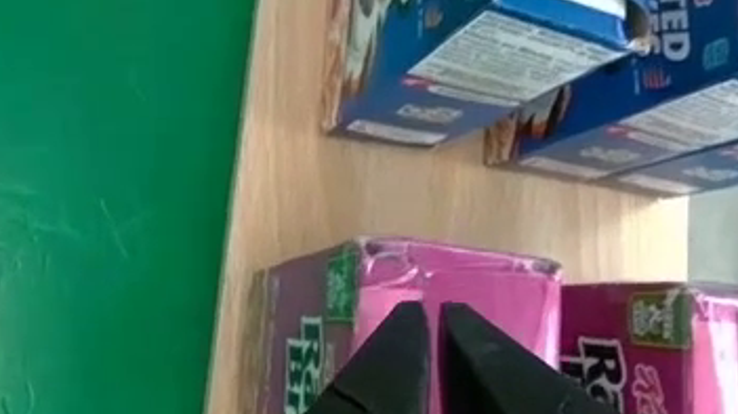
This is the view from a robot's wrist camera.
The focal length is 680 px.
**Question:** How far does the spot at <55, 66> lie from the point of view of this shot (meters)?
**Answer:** approximately 0.259 meters

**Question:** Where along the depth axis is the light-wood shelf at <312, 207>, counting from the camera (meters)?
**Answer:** approximately 0.240 meters

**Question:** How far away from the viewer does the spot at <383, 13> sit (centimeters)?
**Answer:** approximately 19.4 centimeters

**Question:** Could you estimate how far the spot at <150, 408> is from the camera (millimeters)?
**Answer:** approximately 252 millimeters

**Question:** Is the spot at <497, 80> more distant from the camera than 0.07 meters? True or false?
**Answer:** true

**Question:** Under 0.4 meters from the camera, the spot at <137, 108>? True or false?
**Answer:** true

